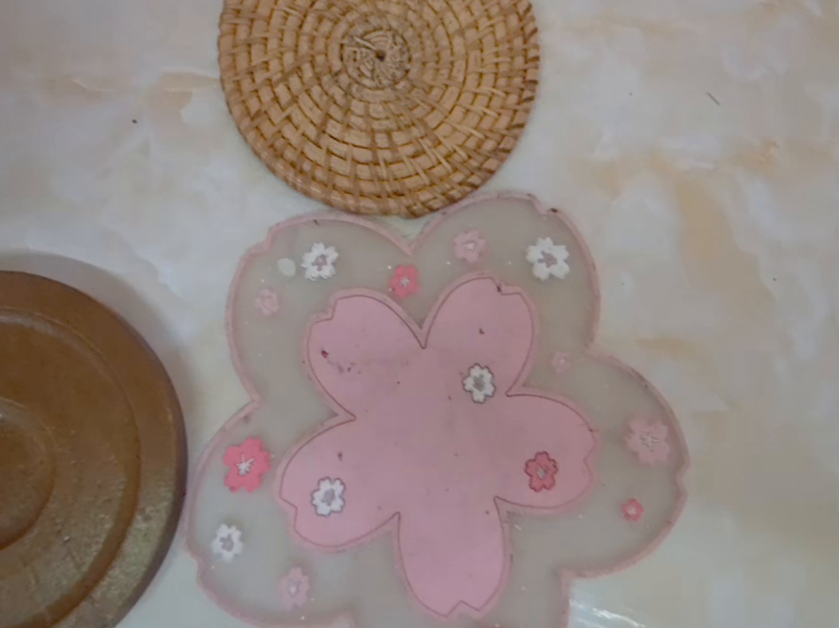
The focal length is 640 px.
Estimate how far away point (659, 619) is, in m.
0.196
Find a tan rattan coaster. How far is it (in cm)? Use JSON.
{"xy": [378, 45], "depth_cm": 21.9}
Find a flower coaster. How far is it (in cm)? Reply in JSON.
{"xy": [448, 462], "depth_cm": 20.0}
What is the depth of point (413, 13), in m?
0.222
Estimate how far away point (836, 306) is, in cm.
21.9
